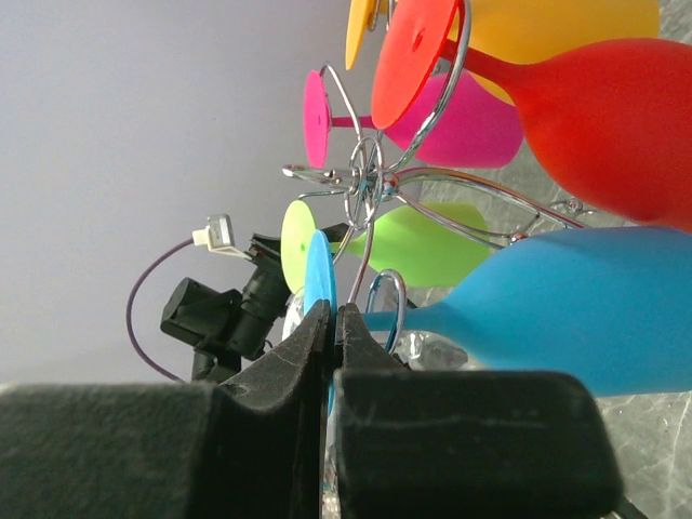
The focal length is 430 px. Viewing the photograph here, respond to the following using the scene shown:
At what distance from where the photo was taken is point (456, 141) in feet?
1.08

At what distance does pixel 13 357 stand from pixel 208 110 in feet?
1.89

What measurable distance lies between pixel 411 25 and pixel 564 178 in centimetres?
9.9

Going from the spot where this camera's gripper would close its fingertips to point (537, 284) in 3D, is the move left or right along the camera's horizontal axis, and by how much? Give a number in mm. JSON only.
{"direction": "right", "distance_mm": 76}

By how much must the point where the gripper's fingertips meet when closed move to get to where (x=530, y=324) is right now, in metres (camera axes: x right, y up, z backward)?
(0.072, -0.010, -0.016)

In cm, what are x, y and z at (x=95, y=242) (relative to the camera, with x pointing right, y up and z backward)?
(-46.3, 2.5, -75.5)

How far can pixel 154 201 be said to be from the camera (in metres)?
0.76

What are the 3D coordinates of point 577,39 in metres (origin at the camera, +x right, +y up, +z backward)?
(0.124, 0.121, -0.234)

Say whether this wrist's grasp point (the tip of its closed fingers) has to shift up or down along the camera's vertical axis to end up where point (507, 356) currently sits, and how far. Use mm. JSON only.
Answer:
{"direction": "down", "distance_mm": 23}

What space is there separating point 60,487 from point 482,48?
0.27m

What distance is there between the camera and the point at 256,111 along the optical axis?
770mm

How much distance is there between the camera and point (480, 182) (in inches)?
12.27

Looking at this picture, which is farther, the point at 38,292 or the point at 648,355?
the point at 38,292

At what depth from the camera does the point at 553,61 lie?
17.9cm

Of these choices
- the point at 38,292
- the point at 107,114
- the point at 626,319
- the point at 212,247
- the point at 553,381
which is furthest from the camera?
the point at 38,292

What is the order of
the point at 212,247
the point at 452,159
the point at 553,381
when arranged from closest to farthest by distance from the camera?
the point at 553,381, the point at 452,159, the point at 212,247

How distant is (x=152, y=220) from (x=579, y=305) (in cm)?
76.5

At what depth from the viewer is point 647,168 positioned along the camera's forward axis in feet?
0.58

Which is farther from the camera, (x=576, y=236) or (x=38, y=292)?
(x=38, y=292)

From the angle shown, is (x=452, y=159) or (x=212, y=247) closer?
(x=452, y=159)

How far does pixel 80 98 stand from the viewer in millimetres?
686

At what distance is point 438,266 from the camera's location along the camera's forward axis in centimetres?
36.2

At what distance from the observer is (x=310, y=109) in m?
0.34

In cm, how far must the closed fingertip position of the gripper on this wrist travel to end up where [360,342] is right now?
4.7

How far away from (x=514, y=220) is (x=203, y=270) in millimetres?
564

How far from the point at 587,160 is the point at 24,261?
2.851 feet

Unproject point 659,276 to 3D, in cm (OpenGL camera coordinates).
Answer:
(11.5, -0.7, -15.9)
